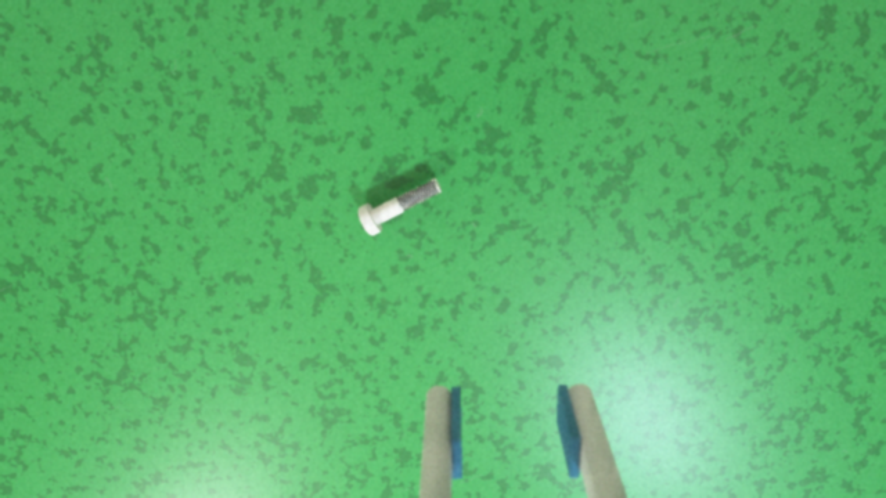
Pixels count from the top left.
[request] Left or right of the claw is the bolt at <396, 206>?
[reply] left
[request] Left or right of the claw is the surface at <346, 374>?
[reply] left
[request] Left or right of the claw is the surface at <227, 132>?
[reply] left
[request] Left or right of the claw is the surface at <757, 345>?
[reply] right
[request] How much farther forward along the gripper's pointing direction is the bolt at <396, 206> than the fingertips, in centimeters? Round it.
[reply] 10
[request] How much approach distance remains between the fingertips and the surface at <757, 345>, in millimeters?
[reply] 111
